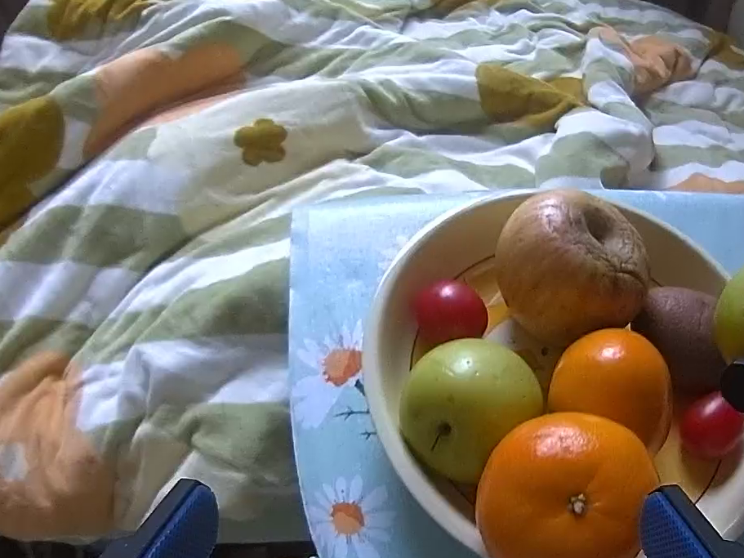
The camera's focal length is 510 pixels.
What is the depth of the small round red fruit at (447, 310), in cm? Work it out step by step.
Actual size ≈ 3.2 cm
Edge pixels: (414, 318), (484, 303)
Size in the image = √((484 - 414)² + (318 - 303)²) = 72 px
Depth = focal length · actual size / size in the image = 510 · 3.2 / 72 = 22.7 cm
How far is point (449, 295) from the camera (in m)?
0.224
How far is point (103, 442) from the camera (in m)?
0.389
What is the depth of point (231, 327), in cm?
41.3
